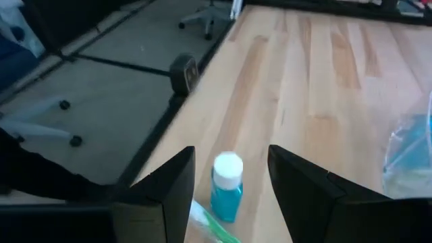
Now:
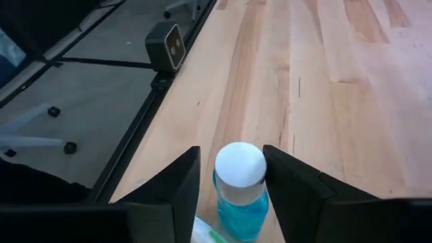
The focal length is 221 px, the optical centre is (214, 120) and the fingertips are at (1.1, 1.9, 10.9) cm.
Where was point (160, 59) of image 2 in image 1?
[179, 83]
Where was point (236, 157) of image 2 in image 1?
[227, 163]
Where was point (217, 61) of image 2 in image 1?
[222, 87]
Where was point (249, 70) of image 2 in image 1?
[246, 98]
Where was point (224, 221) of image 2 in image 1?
[214, 203]
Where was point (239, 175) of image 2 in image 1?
[227, 171]
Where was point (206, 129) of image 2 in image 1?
[207, 142]
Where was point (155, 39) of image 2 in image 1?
[178, 69]
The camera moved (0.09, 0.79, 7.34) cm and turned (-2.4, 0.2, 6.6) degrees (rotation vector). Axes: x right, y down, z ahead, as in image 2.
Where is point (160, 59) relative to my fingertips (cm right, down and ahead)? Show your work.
In image 1: (179, 83)
Lens distortion: small
Without the rotation = (179, 83) rotated by (2.4, -0.2, -6.6) degrees = (173, 78)
Disparity in y = 78 - 59 = 19 px
Pixels from centre = 78 - 120 = -42 px
Depth = (focal length · move down - pixels from centre · move ahead) / disparity = (221 · 0.79 - (-42) · 7.34) / 19 = (174.59 - (-308.28)) / 19 = 482.87 / 19 = 25.4 cm
Right of the camera = (x - centre x) · depth / focal length = (160 - 214) · 25.4 / 221 = -6.2 cm
Down from the camera = (y - centre y) · depth / focal length = (59 - 120) · 25.4 / 221 = -7.0 cm
Offset = (right, down, depth) - fingertips = (-6.2, -7.0, 25.4) - (1.1, 1.9, 10.9) = (-7.3, -8.9, 14.5) cm
Is that point where the fingertips would close? no
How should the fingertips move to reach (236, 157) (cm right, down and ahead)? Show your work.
In image 1: (227, 163)
Lens distortion: small
Without the rotation = (227, 163) rotated by (2.4, -0.2, -6.6) degrees = (230, 152)
Disparity in x = 230 - 236 = -6 px, too small to triangulate
Estimated depth ≈ 9.6 cm
Right of the camera = (x - centre x) · depth / focal length = (236 - 214) · 9.6 / 221 = 1.0 cm
Down from the camera = (y - centre y) · depth / focal length = (157 - 120) · 9.6 / 221 = 1.6 cm
Offset = (right, down, depth) - fingertips = (1.0, 1.6, 9.6) - (1.1, 1.9, 10.9) = (-0.1, -0.3, -1.3) cm
Is that point where the fingertips would close? yes
